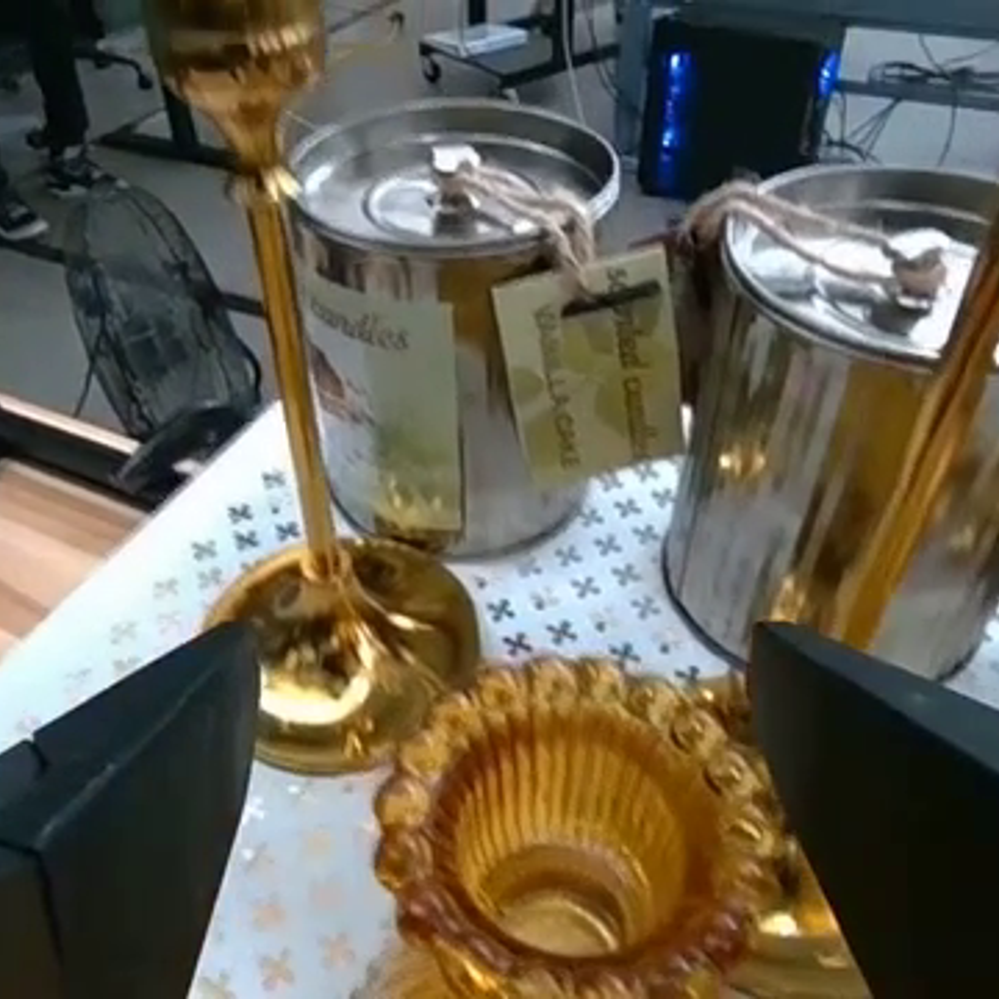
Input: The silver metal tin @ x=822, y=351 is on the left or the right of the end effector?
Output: right
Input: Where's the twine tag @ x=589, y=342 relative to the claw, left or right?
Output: right
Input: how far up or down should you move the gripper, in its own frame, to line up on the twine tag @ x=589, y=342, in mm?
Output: up by 21 mm
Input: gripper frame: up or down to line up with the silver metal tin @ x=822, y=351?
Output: up
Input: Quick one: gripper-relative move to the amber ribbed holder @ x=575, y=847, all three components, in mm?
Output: right by 5 mm; down by 18 mm; back by 13 mm
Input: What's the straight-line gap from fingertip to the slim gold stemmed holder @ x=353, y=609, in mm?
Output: 89 mm
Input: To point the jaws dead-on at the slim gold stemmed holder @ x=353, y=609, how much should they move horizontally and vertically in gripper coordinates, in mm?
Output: left by 29 mm; down by 34 mm
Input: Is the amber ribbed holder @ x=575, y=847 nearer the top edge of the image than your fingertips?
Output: no
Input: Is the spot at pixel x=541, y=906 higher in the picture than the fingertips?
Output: no
